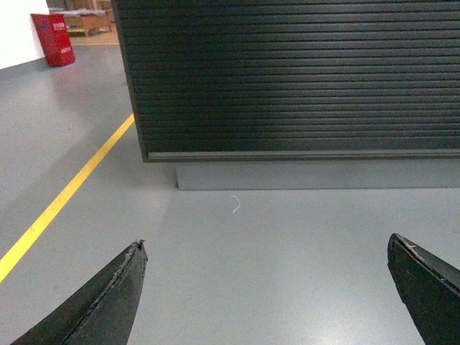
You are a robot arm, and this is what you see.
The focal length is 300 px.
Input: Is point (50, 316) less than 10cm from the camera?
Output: Yep.
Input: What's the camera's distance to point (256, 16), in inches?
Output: About 31in.
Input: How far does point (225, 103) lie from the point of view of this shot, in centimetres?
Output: About 91cm.
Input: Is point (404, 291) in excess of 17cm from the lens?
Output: Nope.
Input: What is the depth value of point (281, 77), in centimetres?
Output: About 86cm.
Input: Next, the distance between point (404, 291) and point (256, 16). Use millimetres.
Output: About 832mm.
